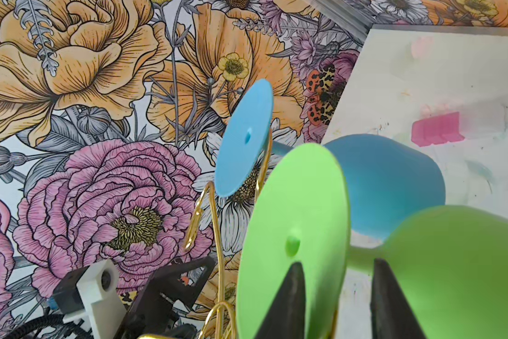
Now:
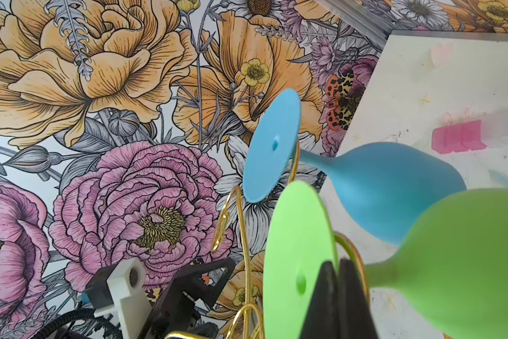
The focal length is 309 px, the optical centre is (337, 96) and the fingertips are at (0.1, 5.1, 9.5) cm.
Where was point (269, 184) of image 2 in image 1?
[241, 177]
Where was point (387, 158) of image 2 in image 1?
[367, 150]
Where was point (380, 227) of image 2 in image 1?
[362, 220]
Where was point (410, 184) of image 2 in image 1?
[390, 177]
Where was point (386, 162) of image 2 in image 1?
[366, 154]
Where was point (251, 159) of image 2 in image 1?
[223, 152]
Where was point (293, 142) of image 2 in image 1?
[265, 133]
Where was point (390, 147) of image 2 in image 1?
[370, 140]
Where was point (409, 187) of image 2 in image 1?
[389, 180]
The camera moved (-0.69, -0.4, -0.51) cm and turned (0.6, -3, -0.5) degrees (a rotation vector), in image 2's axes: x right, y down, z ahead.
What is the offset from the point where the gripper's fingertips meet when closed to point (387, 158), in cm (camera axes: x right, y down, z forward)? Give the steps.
In image 1: (367, 150)
Lens distortion: small
Without the rotation = (367, 150) rotated by (-0.6, 3, 0.5) degrees = (383, 154)
Parallax in x = 383 - 387 = -4 px, too small to triangulate
Depth by eye: about 25.4 cm
Right of the camera: about 4.1 cm
Down from the camera: about 4.7 cm
Offset = (right, down, depth) - fingertips = (4.1, 4.7, 25.4) - (0.1, 5.1, 9.5) = (4.0, -0.4, 15.9) cm
If I closed now, would that point be between the fingertips? no
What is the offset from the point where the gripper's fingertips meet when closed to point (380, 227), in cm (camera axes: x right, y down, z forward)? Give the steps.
In image 1: (362, 220)
Lens distortion: small
Without the rotation = (362, 220) rotated by (-0.6, 3, 0.5) degrees = (377, 225)
Parallax in x = 377 - 380 = -3 px, too small to triangulate
Depth by eye: about 24.9 cm
Right of the camera: about 3.4 cm
Down from the camera: about 9.8 cm
Offset = (right, down, depth) - fingertips = (3.4, 9.8, 24.9) - (0.1, 5.1, 9.5) = (3.3, 4.7, 15.4) cm
If I closed now, would that point be between the fingertips? no
